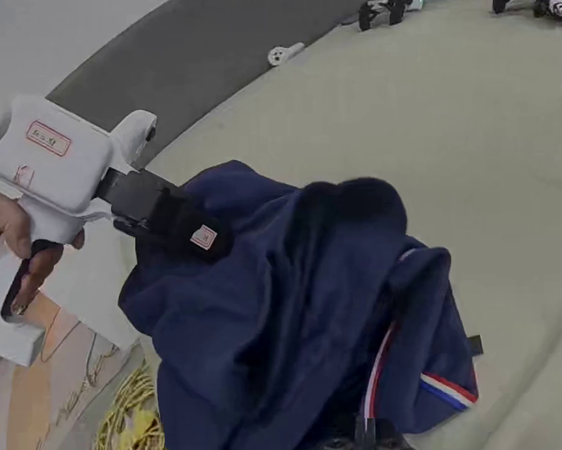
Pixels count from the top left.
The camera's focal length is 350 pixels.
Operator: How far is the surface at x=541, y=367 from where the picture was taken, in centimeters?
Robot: It's about 15.2 centimetres away.
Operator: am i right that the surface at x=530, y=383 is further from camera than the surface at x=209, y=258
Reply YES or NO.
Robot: NO.
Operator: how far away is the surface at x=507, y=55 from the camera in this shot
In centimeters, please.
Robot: 43.8 centimetres, roughly.
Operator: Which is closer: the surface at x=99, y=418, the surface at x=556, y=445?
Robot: The surface at x=556, y=445 is in front.
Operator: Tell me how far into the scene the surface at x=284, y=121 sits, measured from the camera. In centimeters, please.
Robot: It's about 66.6 centimetres away.
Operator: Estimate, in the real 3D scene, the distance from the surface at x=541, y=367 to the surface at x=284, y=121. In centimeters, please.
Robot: I'd say 60.3 centimetres.
